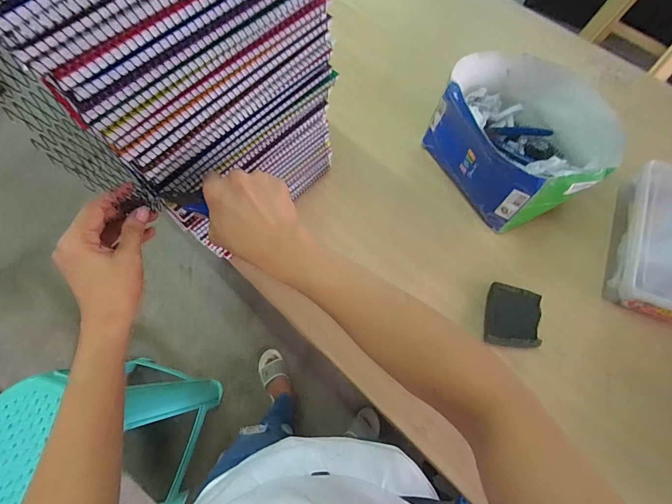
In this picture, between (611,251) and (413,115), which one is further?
(413,115)

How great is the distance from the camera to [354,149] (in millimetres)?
673

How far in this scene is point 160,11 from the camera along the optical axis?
0.24m

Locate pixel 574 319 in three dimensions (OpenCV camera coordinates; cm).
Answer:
(37.5, 10.8, 57.0)

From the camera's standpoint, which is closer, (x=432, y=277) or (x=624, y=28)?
(x=432, y=277)

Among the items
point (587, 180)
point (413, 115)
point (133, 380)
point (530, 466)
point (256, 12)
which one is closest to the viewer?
point (530, 466)

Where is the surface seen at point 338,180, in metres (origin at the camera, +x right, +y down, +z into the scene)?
(0.002, -0.132, 0.641)

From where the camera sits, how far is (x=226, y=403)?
1.35 meters

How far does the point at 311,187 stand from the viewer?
0.62 metres

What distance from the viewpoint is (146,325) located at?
145.7cm

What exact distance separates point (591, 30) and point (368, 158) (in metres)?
1.80

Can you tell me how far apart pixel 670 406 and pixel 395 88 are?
0.71 metres

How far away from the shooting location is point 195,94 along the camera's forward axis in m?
0.30

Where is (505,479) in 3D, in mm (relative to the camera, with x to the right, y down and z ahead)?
(106, 144, 223)

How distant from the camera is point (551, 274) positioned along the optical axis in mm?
594

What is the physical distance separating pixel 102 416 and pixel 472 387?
0.982 feet

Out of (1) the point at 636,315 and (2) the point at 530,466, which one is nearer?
(2) the point at 530,466

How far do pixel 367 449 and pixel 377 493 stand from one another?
0.09 meters

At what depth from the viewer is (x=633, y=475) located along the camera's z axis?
0.55 meters

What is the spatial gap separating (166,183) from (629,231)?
668 mm

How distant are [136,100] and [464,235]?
518mm

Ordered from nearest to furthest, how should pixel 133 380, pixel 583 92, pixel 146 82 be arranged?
pixel 146 82 < pixel 583 92 < pixel 133 380

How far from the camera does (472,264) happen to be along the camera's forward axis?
0.59m
